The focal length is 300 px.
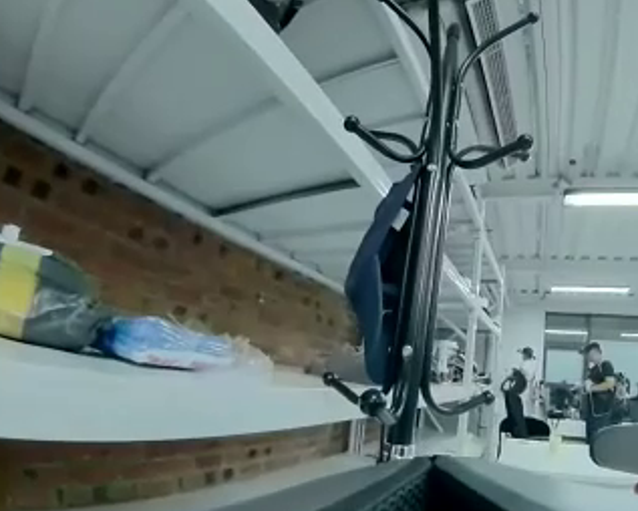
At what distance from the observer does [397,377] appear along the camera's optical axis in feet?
1.023

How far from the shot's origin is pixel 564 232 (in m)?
2.805

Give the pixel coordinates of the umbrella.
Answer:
[381,278]

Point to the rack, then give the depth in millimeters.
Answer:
(427,202), 383 millimeters

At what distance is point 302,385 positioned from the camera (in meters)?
0.440

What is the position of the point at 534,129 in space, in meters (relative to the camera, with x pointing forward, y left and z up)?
(1.830, -1.489, 1.012)

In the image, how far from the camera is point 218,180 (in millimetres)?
785

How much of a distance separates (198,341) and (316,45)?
0.802 metres

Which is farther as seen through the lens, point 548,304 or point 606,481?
point 548,304

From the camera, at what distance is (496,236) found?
11.171 feet

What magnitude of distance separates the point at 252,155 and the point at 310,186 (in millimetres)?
142

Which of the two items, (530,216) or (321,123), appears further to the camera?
(530,216)

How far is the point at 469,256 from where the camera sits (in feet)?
5.931

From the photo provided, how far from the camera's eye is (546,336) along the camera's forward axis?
378.2cm

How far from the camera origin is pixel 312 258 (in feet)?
3.994

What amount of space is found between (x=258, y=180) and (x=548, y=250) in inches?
158.33

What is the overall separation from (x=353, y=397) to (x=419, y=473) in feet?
1.048

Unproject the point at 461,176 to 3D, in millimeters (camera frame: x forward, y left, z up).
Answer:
(1115, -543, 335)

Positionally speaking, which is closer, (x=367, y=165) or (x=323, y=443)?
(x=367, y=165)
